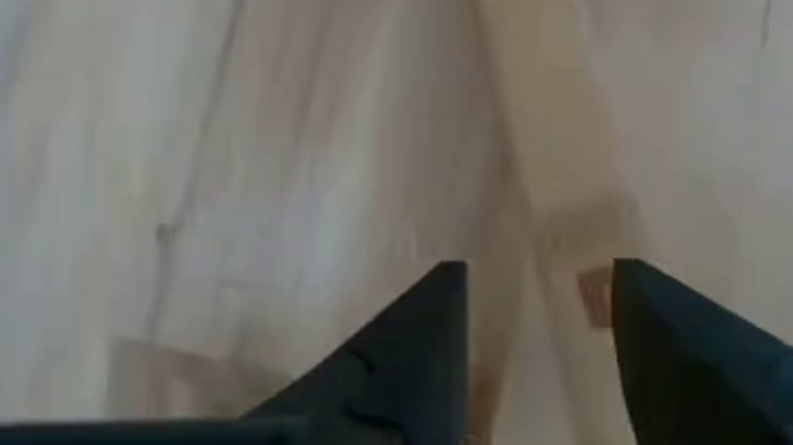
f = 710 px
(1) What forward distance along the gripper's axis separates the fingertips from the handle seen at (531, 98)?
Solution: around 5.4 cm
